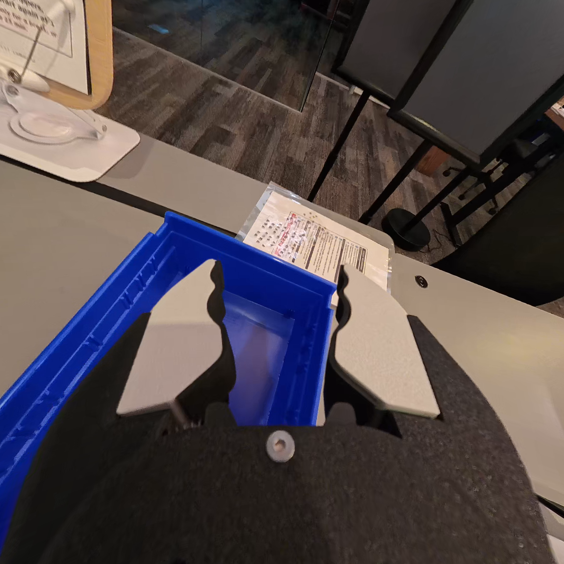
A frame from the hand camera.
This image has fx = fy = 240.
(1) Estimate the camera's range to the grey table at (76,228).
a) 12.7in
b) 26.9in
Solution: a)
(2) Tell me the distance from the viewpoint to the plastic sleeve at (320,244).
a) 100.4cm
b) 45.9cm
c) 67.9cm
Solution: b)
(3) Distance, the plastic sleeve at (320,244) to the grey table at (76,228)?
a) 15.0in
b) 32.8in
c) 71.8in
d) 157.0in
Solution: a)
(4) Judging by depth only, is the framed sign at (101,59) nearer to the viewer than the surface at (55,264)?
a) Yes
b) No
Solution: a)
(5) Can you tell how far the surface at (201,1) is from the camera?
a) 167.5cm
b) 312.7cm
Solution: b)
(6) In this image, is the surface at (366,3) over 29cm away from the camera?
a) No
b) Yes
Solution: b)
